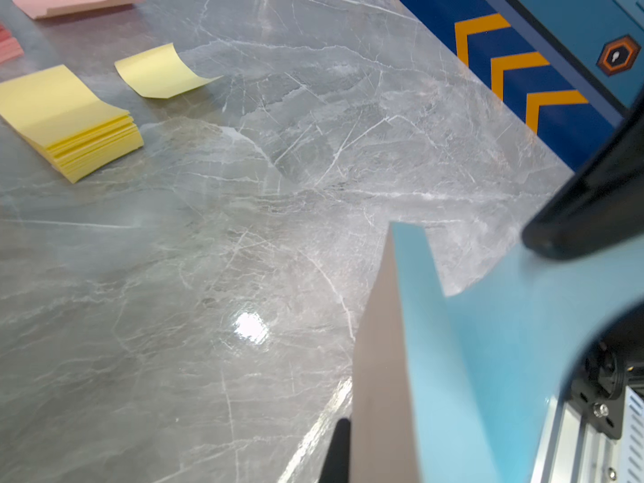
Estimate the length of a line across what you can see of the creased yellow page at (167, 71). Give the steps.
Real size ≈ 4.4 cm
Opposite edges: (158, 46), (176, 95)
Size in the image = √((176 − 158)² + (95 − 46)²) = 52 px
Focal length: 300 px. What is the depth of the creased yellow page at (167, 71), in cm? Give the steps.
Depth = focal length × real size / size in the image = 300 × 4.4 / 52 = 25.4 cm
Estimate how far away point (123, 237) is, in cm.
19.9
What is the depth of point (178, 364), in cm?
18.5
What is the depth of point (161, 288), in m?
0.197
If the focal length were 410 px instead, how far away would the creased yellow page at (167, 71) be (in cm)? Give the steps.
Depth = focal length × real size / size in the image = 410 × 4.4 / 52 = 34.7 cm
